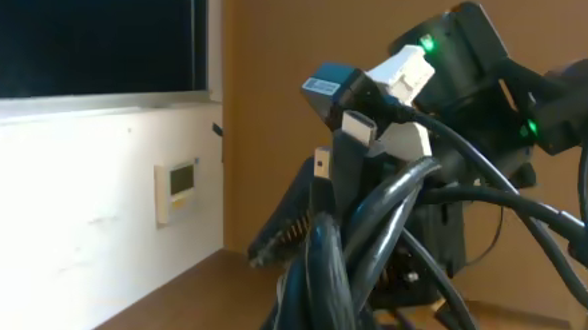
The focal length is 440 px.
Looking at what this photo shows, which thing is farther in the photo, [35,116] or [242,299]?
[242,299]

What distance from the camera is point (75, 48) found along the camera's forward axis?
73.2 cm

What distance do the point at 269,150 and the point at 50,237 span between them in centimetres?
49.0

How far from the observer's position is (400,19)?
840 mm

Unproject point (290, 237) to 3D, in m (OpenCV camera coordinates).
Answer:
(-0.001, 0.047, 0.281)

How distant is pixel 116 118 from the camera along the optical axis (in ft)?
2.53

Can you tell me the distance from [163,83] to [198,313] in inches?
18.48

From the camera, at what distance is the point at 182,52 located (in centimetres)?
97.2

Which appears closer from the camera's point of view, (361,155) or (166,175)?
(361,155)

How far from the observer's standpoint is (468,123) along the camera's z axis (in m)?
0.29

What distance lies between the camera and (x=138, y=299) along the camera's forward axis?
0.87 m

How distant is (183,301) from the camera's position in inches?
34.44

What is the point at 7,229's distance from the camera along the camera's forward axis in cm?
61.7

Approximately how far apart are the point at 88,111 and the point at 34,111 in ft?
0.31

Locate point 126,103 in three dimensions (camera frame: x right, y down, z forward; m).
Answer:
(-0.311, -0.115, 0.841)

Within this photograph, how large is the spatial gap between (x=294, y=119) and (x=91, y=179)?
17.16 inches

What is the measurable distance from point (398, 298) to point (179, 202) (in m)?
0.76

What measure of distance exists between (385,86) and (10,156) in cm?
57.2

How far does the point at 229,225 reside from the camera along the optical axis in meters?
1.12

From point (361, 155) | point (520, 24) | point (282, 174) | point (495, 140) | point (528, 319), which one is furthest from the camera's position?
point (282, 174)

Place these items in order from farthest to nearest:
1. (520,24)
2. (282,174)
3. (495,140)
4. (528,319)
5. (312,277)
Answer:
(282,174) > (528,319) > (520,24) > (495,140) > (312,277)

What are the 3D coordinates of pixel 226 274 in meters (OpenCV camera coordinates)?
(-0.150, 0.248, 0.997)

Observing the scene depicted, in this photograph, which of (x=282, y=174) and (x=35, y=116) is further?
(x=282, y=174)
